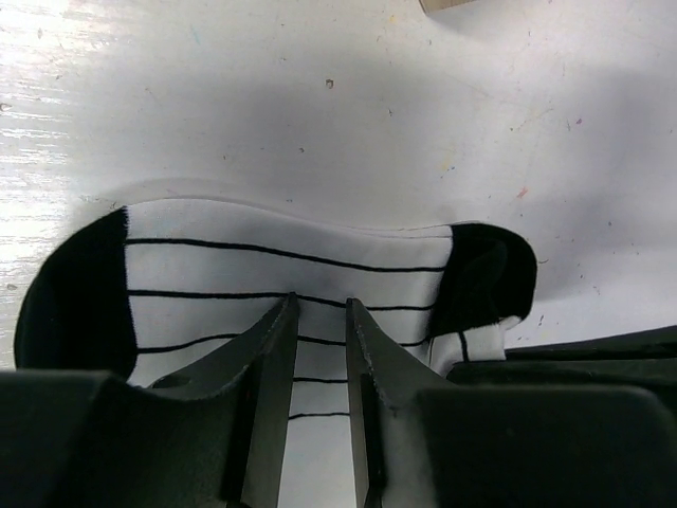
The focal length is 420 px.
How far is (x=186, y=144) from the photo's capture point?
12.2 centimetres

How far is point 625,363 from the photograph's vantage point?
113 millimetres

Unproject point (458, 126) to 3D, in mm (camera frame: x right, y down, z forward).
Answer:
(47, -50, 160)

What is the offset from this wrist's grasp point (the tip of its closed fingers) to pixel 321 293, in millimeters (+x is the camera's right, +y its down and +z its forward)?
(0, -4, 7)

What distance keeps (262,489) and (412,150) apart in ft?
0.393

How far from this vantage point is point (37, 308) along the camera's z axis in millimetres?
117

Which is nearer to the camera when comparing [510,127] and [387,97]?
[387,97]

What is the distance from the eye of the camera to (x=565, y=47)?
16.9cm

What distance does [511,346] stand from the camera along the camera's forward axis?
221 mm

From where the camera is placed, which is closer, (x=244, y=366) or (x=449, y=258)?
(x=244, y=366)

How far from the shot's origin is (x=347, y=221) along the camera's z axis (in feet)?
0.503

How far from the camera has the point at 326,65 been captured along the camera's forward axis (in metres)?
0.131

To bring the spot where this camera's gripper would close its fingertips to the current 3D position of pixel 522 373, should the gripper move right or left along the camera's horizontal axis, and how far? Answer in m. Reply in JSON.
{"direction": "right", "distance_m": 0.064}

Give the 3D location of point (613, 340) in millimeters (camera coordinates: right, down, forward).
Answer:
(86, 26, 127)

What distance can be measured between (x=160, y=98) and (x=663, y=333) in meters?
0.160

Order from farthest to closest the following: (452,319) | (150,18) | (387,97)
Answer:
1. (452,319)
2. (387,97)
3. (150,18)

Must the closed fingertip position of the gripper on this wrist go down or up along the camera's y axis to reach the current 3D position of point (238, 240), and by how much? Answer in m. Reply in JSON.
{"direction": "up", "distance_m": 0.023}

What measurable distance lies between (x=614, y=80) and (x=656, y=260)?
0.129m

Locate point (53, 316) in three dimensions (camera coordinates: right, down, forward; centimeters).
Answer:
(-8.3, 1.8, 12.0)

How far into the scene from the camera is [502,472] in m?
0.030

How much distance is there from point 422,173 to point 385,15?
0.056 metres

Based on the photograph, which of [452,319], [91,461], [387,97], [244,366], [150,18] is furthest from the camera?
[452,319]

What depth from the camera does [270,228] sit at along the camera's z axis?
140 millimetres

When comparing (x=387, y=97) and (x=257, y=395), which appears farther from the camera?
(x=387, y=97)

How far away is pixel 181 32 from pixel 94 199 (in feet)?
0.172

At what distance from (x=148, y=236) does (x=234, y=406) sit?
7.5 cm

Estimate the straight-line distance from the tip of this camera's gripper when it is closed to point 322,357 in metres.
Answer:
0.029
